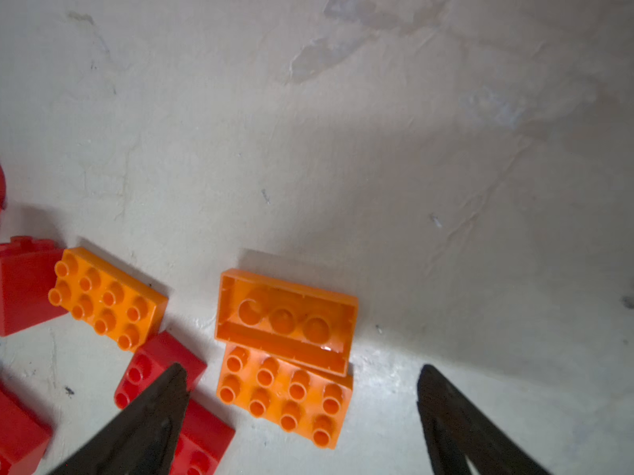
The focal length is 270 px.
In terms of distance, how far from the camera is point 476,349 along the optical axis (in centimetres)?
12.3

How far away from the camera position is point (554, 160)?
0.363ft

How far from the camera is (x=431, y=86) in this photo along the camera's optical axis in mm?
114

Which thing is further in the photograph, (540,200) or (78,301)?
(78,301)

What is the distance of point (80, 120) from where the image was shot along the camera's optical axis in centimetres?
14.1

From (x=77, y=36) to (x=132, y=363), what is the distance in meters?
0.17

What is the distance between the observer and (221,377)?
0.443 feet

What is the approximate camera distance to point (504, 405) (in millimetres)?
124

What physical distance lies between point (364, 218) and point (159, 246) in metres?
0.11

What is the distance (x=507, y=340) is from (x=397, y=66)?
0.392 ft

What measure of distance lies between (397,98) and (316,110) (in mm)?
35

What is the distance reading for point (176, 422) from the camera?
0.09 metres

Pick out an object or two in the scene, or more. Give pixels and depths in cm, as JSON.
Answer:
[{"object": "red brick", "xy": [160, 353], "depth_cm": 13.5}]

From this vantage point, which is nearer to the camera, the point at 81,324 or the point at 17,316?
the point at 17,316

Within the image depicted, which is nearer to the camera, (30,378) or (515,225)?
(515,225)

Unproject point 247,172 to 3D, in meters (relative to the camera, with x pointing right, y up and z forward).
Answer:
(-0.035, 0.030, 0.130)

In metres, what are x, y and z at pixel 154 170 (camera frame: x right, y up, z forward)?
(-0.087, 0.034, 0.137)

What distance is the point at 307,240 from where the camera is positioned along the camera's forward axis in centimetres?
12.9
